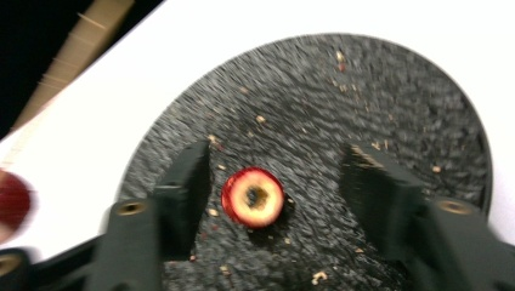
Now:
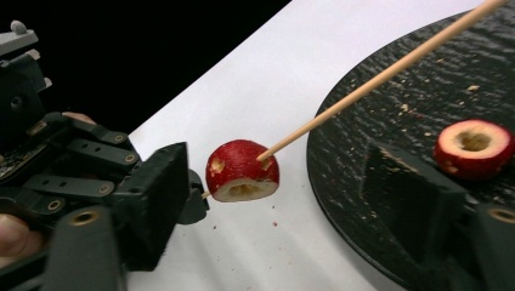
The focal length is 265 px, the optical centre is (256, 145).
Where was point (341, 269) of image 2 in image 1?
out of view
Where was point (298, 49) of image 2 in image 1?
[150, 63]
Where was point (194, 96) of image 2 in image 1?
[45, 119]
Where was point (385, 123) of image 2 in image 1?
hidden
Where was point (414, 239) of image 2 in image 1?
on the gripper
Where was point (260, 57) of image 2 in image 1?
[116, 71]
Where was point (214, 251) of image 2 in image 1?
out of view
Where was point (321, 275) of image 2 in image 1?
out of view
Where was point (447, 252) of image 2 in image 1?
on the gripper
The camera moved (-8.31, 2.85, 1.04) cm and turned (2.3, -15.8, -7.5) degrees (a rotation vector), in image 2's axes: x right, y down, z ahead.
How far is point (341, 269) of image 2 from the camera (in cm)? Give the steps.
In image 1: out of view, so can't triangulate
Depth: about 14.5 cm
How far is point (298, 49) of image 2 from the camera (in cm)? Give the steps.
In image 1: (150, 63)
Lens distortion: small
Corrected for the turn = (150, 63) rotated by (-2.3, 15.8, 7.5) degrees = (239, 72)
Shift in x = 239 - 298 = -59 px
Pixels from centre = 239 - 256 = -17 px
Depth = (focal length * move right - pixels from centre * move ahead) / shift = (265 * (-8.31) - (-17) * 1.04) / (-59) = (-2202.15 - (-17.68)) / (-59) = -2184.47 / (-59) = 37.0 cm
